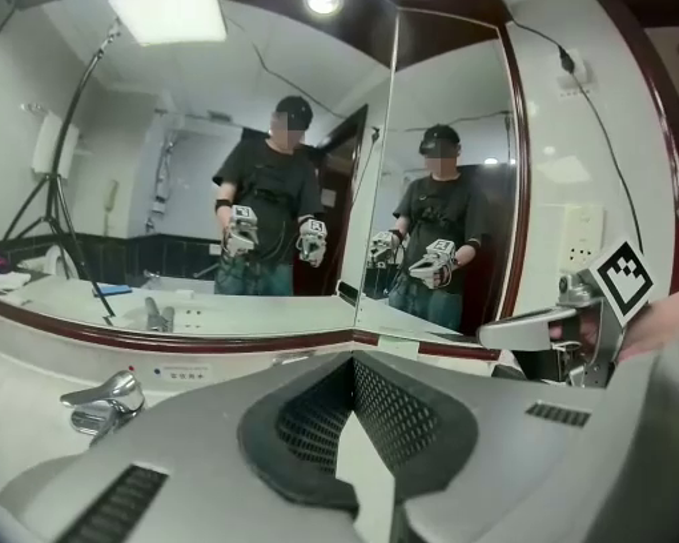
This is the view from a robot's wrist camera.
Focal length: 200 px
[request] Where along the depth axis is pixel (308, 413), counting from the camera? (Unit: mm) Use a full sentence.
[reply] The z-distance from the camera to pixel (308, 413) is 71 mm.
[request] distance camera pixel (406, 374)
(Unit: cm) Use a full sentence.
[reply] Relative to the camera, pixel (406, 374) sits at a depth of 7.9 cm.
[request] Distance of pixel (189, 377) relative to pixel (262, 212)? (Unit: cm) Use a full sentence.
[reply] In the real scene, pixel (262, 212) and pixel (189, 377) are separated by 75.7 cm, point to point.
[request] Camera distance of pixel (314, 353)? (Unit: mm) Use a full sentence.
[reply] The depth of pixel (314, 353) is 435 mm.
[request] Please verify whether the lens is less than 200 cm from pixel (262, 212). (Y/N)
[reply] Y.
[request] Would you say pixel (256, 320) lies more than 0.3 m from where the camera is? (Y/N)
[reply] Y.
